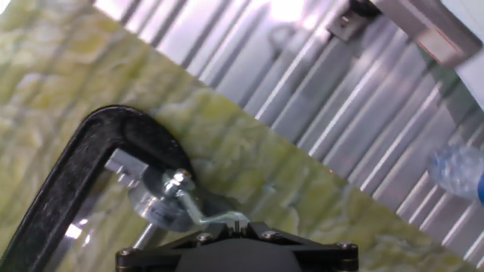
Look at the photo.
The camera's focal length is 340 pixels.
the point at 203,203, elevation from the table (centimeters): 4
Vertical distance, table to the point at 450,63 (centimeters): 17
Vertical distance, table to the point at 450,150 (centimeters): 3
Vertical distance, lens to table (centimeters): 39
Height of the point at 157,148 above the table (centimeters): 2
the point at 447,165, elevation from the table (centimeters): 4
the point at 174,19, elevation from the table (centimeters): 0
